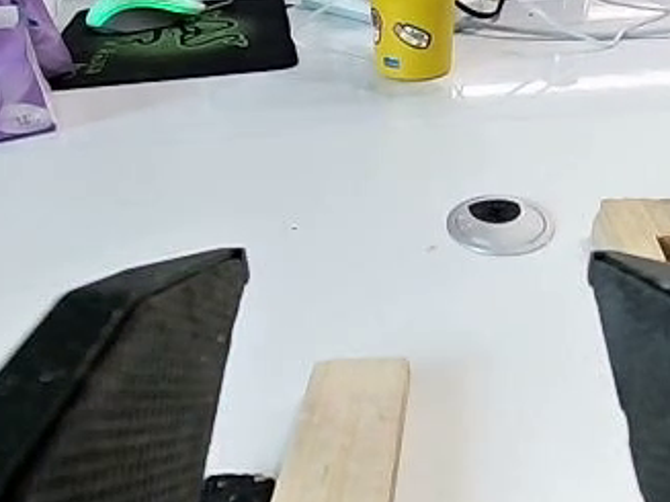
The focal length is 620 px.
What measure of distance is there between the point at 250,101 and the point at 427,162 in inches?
6.97

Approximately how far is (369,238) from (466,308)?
0.074 m

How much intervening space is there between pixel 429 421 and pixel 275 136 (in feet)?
0.896

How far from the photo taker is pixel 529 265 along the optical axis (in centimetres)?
29.9

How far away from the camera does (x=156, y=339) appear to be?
0.245 ft

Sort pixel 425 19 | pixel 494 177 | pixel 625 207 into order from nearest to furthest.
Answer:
1. pixel 625 207
2. pixel 494 177
3. pixel 425 19

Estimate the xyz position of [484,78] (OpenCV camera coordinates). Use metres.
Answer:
(0.127, -0.146, 0.508)

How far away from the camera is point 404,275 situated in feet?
0.995

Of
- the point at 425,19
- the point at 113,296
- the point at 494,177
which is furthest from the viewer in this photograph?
the point at 425,19

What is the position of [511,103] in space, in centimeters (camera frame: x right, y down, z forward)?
(13.7, -11.5, 46.3)

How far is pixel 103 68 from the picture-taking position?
0.591m

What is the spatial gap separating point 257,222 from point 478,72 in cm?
27.1

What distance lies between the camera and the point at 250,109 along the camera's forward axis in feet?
1.609

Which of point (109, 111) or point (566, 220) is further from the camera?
point (109, 111)

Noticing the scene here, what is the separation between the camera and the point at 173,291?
3.13 inches

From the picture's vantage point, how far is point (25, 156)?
1.470ft

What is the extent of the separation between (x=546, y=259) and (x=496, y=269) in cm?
2.7

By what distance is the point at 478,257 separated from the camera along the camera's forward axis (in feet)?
1.011

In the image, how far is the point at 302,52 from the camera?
1.958 ft

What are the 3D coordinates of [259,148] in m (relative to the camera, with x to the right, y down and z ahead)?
(-0.051, -0.071, 0.433)

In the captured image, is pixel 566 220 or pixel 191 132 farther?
pixel 191 132

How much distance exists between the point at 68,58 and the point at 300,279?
39.8 cm

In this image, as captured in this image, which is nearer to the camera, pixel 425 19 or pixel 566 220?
pixel 566 220
